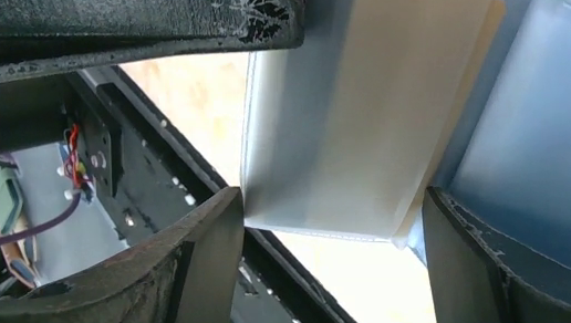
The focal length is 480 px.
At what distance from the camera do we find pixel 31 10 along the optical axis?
106 millimetres

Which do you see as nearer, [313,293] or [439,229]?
[439,229]

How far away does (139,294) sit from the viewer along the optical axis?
0.076 metres

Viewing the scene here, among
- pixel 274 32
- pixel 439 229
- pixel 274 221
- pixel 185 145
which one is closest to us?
pixel 274 32

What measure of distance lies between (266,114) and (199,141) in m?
0.161

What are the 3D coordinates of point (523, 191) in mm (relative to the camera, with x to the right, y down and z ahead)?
(65, 8, 123)

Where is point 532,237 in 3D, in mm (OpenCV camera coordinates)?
(68, 21, 126)

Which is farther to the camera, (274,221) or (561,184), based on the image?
(274,221)

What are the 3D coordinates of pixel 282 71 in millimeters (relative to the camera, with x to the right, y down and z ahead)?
(0, -22, 118)

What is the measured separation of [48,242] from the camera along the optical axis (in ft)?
2.313

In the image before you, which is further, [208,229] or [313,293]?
[313,293]

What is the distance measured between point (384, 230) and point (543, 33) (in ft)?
0.248

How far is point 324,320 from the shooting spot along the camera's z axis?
9.45 inches

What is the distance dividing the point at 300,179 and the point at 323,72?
0.035 metres

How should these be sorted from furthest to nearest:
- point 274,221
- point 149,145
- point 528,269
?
1. point 149,145
2. point 274,221
3. point 528,269

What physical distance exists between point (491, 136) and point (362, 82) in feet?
0.130

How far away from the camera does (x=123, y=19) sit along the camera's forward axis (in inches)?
4.14

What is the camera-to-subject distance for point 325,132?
0.422 feet

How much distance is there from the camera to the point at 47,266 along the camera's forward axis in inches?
30.20

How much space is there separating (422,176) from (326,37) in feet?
0.173

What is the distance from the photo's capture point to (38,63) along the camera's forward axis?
0.352ft

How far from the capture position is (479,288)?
89mm

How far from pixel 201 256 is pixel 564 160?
0.294 feet
